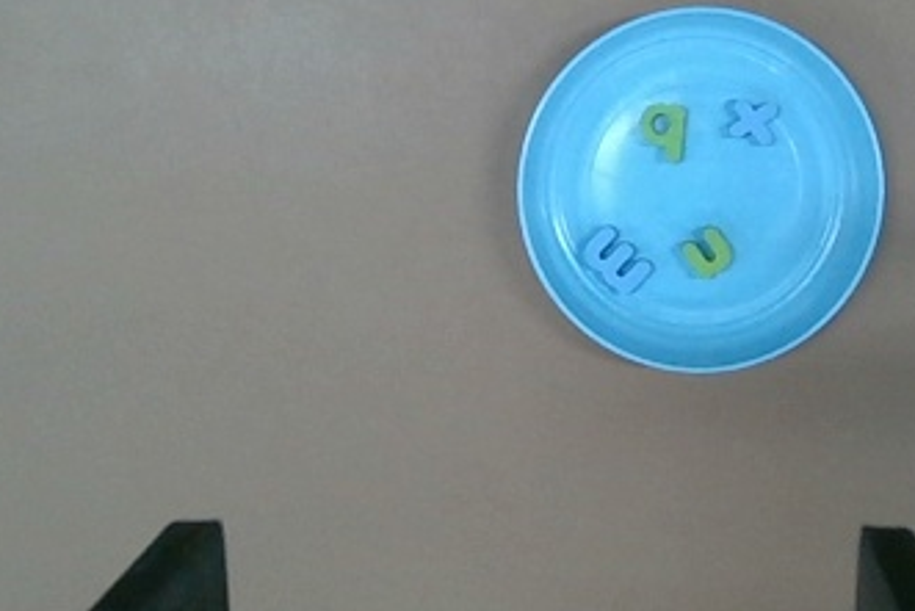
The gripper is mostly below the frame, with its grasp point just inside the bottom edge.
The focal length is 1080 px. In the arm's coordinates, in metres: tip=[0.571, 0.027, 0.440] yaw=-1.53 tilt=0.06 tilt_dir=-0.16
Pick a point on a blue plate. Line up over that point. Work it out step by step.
Blue plate: at (700, 158)
Spot straight below the gripper: (583, 272)
Error right in the picture ≈ 0.067 m
Error up in the picture ≈ 0.062 m
Picture right, in the arm's axes = (cos(yaw), sin(yaw)) = (cos(-1.53), sin(-1.53)) = (0.041, -0.999)
Picture up, in the arm's axes = (-sin(yaw), cos(yaw)) = (0.999, 0.041)
Move = error right × picture right + error up × picture up = 0.067 × (0.041, -0.999) + 0.062 × (0.999, 0.041) = (0.065, -0.064) m
New position = tip + move = (0.571, 0.027) + (0.065, -0.064) = (0.636, -0.037) m
Distance to move = √(0.065² + (-0.064)²) = 0.091 m
Lined up before the move (within 0.02 m)? 0.091 ≥ 0.02, so no
